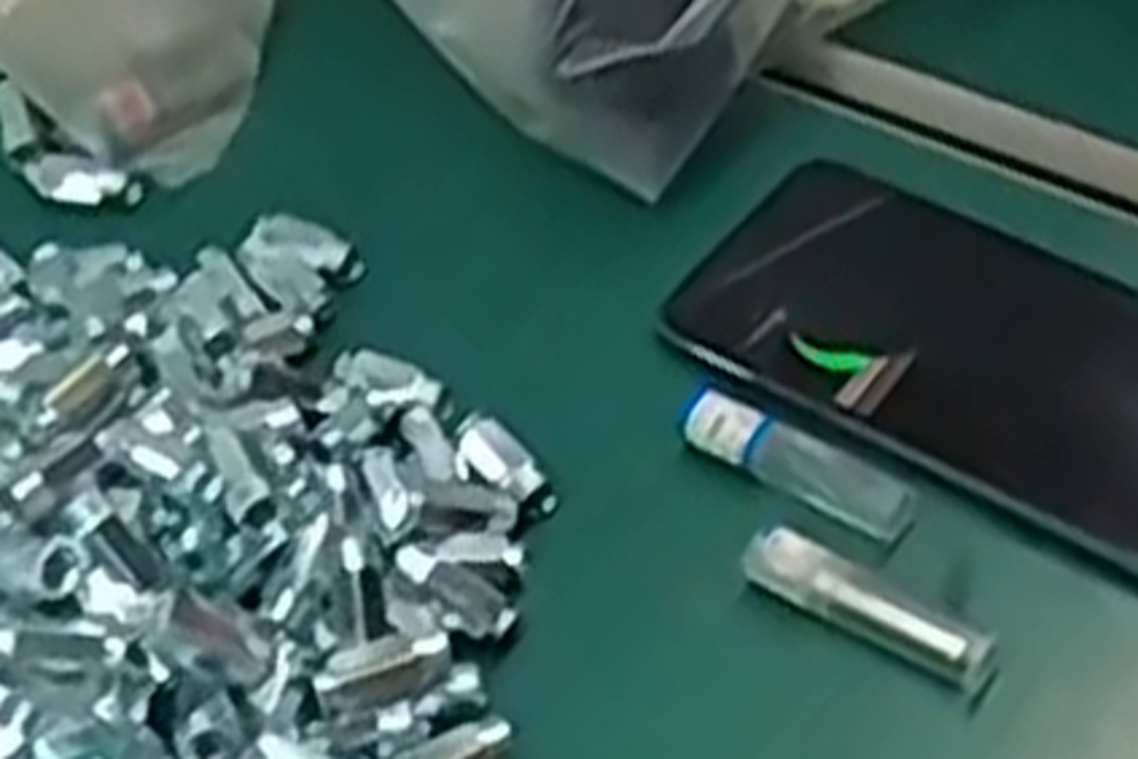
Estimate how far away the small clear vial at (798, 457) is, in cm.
47.4
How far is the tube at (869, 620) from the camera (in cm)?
44.3
